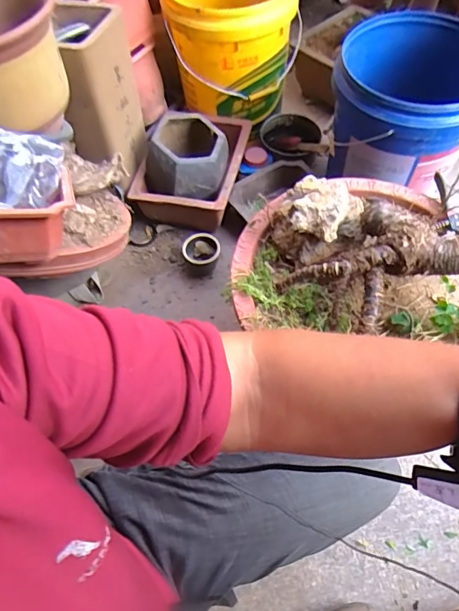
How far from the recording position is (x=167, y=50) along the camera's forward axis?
4.070ft

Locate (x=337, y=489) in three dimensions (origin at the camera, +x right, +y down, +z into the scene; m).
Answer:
(0.123, 0.210, 0.482)

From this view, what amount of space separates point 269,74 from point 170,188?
0.355 metres

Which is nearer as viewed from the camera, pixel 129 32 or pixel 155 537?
pixel 155 537

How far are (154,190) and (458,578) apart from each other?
3.274ft

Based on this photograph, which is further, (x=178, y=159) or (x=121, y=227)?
(x=178, y=159)

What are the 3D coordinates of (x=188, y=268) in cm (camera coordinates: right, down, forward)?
(-9.8, -8.7, 107.8)

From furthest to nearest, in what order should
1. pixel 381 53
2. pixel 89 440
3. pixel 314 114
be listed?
pixel 314 114
pixel 381 53
pixel 89 440

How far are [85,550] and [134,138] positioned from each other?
99.7 centimetres

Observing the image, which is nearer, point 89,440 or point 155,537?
point 89,440

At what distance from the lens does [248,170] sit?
1.119m

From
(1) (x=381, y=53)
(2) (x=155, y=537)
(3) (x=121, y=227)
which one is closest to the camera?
(2) (x=155, y=537)

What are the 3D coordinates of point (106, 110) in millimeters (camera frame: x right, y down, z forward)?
(-256, -405, 966)

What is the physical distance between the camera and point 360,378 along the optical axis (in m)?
0.272

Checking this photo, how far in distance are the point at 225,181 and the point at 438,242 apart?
0.557 metres

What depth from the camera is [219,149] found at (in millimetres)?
1001

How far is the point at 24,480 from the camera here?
0.656ft

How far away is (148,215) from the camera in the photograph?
43.66 inches

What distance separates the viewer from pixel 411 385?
26.2cm

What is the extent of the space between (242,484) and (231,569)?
103mm

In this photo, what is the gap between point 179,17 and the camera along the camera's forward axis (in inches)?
41.05

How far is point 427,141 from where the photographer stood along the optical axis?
83.1 cm

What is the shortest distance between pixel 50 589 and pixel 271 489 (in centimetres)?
30.5
